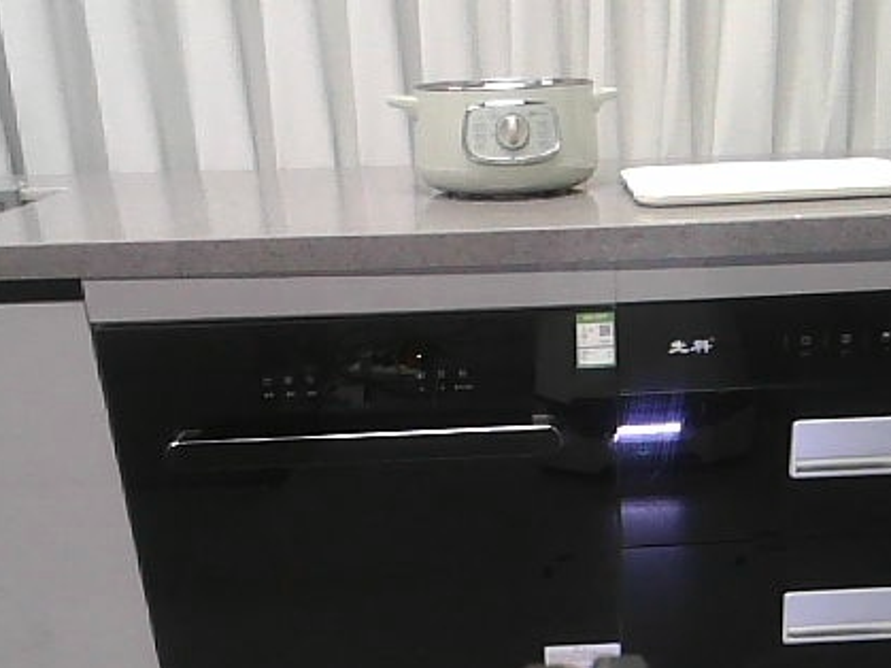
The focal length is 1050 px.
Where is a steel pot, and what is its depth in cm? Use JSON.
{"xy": [494, 137], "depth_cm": 130.1}
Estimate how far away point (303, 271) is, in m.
1.17
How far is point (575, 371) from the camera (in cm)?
123.4
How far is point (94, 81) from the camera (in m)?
1.72
